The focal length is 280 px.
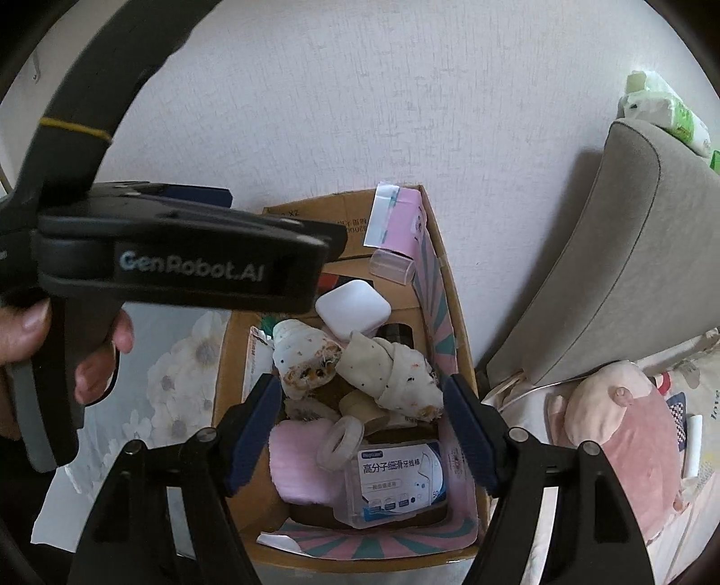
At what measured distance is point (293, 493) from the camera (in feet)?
0.514

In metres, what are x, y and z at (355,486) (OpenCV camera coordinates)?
(-0.003, 0.106, 0.135)

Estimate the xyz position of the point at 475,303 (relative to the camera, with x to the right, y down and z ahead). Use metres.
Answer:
(0.190, 0.002, 0.431)

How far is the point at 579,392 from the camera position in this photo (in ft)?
1.001

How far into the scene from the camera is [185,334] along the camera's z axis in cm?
31.5

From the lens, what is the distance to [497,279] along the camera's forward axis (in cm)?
38.2

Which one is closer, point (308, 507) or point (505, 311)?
point (308, 507)

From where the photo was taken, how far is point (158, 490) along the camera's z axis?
0.174ft

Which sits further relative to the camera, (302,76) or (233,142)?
(233,142)

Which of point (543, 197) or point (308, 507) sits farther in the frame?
point (543, 197)

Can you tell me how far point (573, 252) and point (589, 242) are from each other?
1.36 inches

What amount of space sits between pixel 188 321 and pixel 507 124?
17.44 inches

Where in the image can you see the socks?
[383,365]

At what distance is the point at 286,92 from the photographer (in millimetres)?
179

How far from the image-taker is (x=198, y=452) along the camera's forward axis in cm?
6.1

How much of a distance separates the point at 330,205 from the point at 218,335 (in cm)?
20.3

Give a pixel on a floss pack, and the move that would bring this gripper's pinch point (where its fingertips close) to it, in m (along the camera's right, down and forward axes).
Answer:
(398, 479), offset (0.021, 0.068, 0.009)

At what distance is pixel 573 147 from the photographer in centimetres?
19.7

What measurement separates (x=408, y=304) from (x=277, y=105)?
0.233 metres
